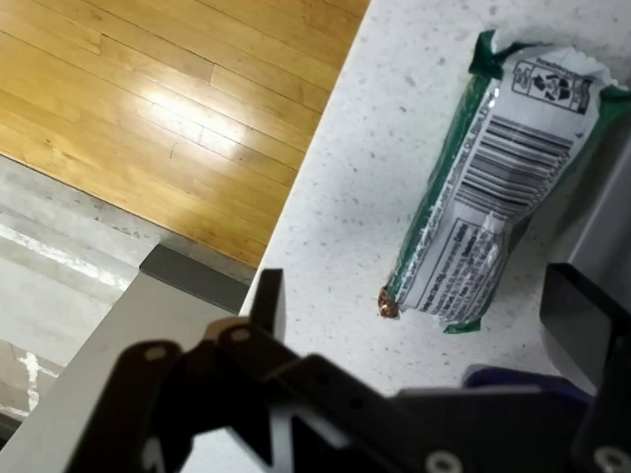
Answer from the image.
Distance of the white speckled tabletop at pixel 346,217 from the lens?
20.8cm
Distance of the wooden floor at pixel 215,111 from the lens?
119.6cm
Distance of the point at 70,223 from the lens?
156.3cm
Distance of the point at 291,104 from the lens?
113.6cm
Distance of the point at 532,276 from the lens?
20.2cm
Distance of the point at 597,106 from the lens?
13.7cm
